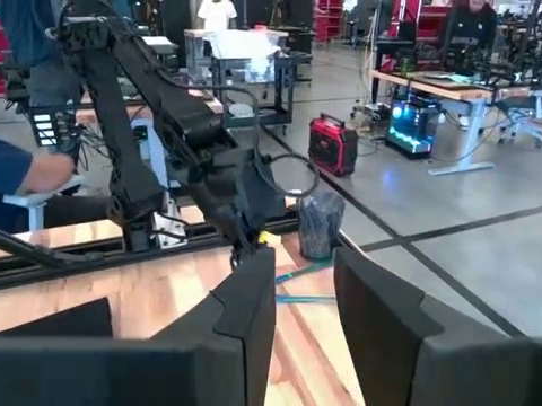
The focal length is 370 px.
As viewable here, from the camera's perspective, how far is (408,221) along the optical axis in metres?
2.525

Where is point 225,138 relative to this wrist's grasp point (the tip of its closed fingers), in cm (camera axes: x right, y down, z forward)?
(-7.1, -10.3, 36.9)

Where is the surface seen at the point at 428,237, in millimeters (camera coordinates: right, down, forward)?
(1013, 221, 2336)

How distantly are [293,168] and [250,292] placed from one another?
326.1 centimetres

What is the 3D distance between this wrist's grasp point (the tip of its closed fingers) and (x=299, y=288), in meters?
0.531

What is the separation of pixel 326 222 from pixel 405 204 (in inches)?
89.76

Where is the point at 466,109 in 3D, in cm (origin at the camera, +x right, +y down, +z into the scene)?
(171.6, -81.5, 315.7)

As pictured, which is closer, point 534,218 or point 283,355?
point 283,355

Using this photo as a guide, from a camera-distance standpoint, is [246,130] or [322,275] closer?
[322,275]

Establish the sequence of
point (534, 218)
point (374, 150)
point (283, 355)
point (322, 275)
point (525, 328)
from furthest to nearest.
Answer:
1. point (374, 150)
2. point (534, 218)
3. point (525, 328)
4. point (322, 275)
5. point (283, 355)

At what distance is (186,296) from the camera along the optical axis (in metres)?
0.605

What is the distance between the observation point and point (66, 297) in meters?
0.601

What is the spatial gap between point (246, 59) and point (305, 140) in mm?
1016

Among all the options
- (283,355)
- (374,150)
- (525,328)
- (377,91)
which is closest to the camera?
(283,355)

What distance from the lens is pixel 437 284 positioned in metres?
1.935

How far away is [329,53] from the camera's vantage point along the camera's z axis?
6033mm

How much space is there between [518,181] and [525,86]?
877 millimetres

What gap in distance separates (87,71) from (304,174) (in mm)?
2714

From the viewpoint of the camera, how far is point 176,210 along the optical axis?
0.815 metres

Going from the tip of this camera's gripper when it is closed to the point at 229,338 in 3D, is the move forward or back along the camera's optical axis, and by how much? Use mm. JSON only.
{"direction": "back", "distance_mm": 53}

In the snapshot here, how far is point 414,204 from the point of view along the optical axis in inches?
108.15

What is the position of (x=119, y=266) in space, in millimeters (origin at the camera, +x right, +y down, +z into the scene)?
(-279, 117, 673)

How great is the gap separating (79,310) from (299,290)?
347 millimetres

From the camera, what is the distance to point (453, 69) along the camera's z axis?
3464 millimetres

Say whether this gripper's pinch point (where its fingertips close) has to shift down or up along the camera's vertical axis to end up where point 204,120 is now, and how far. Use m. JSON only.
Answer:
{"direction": "up", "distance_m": 0.123}

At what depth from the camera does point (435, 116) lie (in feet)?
11.354

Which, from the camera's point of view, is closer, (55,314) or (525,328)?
(55,314)
